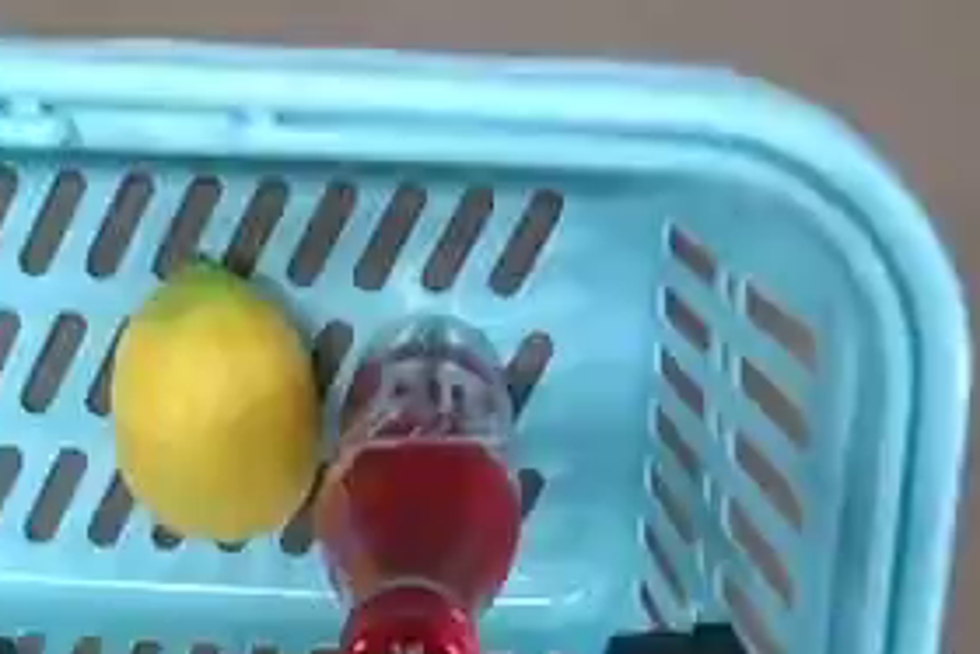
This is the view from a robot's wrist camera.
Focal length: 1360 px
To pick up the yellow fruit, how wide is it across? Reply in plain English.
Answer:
Probably around 6.1 cm.
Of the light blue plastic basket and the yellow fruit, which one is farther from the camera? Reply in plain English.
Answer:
Probably the yellow fruit.
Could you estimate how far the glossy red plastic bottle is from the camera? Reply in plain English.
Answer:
It's roughly 29.9 cm from the lens.
